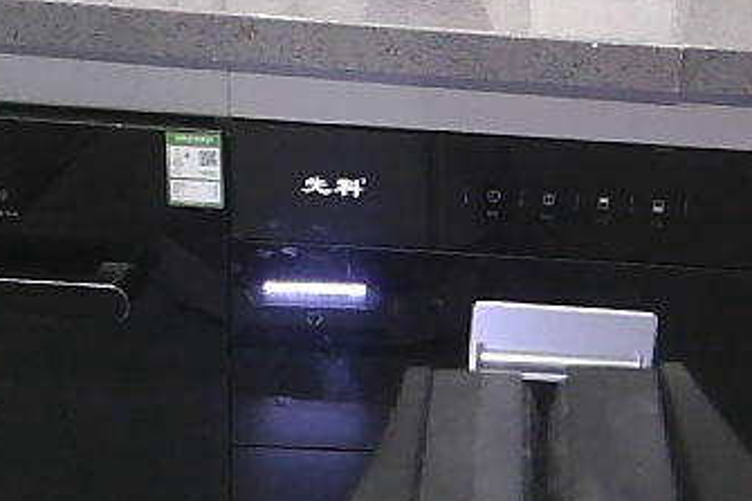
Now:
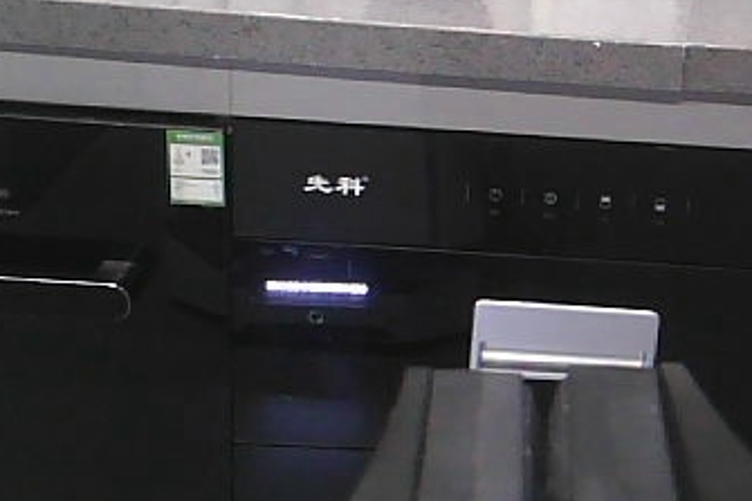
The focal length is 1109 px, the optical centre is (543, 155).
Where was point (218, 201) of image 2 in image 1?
[217, 202]
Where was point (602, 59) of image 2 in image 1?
[600, 61]
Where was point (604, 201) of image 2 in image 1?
[603, 202]
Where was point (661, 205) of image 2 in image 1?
[659, 206]
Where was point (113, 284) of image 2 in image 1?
[112, 285]
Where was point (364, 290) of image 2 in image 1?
[363, 292]
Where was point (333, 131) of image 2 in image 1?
[331, 132]
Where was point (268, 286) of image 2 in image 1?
[266, 287]
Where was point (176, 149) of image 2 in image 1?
[175, 151]
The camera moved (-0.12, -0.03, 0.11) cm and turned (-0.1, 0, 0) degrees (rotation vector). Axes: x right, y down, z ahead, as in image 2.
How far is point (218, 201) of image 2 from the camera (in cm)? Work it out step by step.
Same point in image 1: (217, 202)
Lens distortion: small
Corrected for the turn = (217, 202) rotated by (0.1, 0, 0) degrees = (217, 200)
Disparity in x = 217 - 218 = -1 px, too small to triangulate
Estimated depth ≈ 93.7 cm
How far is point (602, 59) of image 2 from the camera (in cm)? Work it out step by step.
Same point in image 1: (600, 61)
Lens distortion: small
Corrected for the turn = (600, 61) rotated by (0.1, 0, 0) degrees = (600, 59)
Disparity in x = 600 - 602 = -2 px, too small to triangulate
Estimated depth ≈ 89.9 cm
